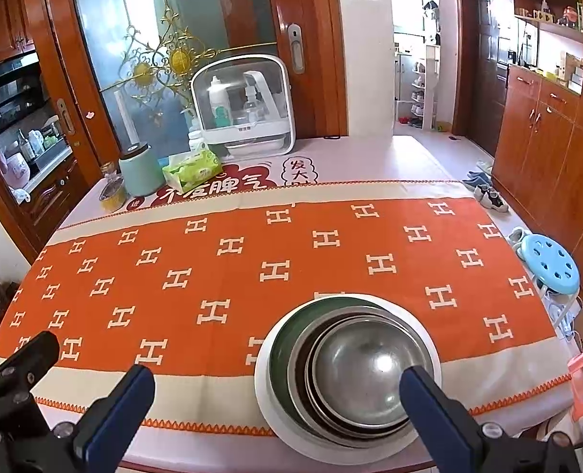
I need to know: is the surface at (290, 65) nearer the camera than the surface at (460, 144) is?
Yes.

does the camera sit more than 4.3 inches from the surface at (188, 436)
Yes.

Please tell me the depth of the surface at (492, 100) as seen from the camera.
Maybe 88.7 inches.

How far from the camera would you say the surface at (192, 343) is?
Looks like 14.7 inches.

